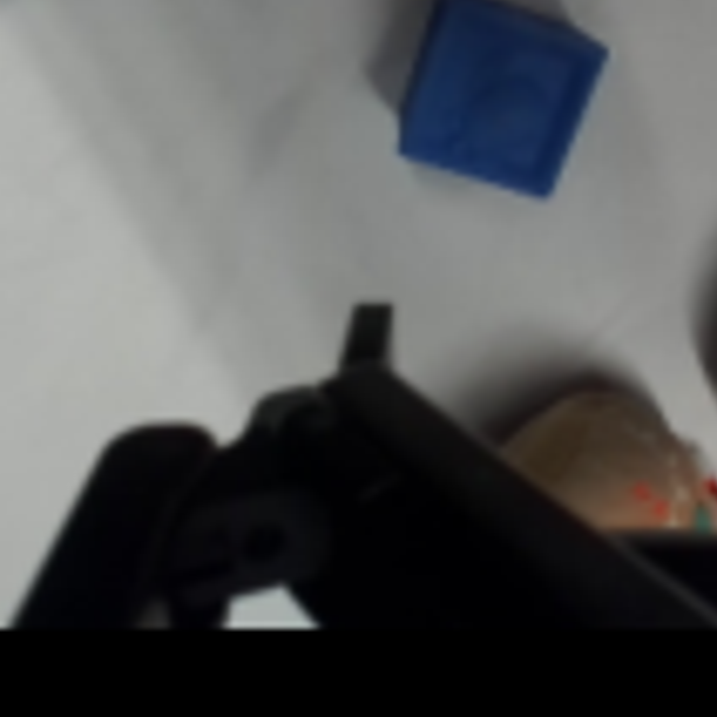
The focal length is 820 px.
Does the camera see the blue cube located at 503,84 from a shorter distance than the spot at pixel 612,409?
yes
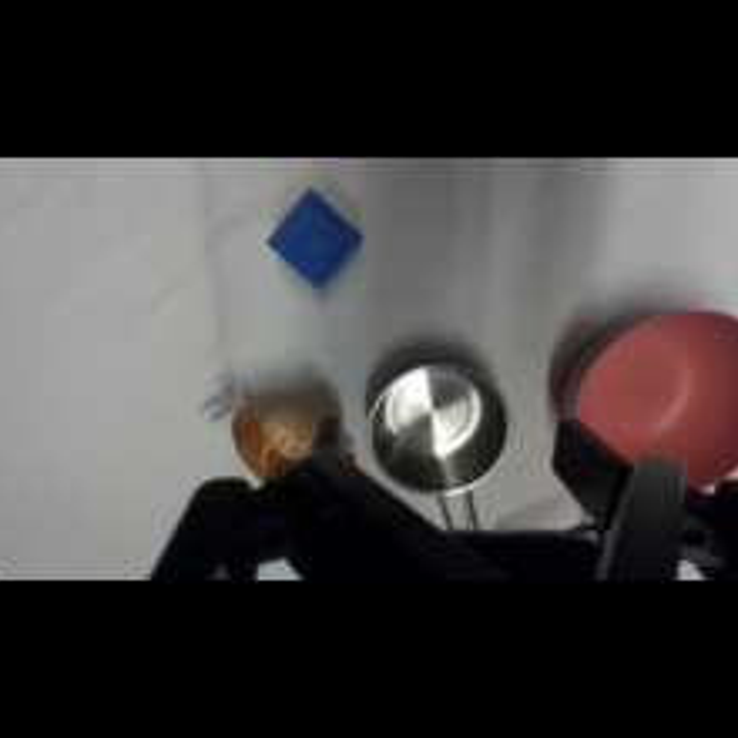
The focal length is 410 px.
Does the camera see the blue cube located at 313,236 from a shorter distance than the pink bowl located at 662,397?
yes
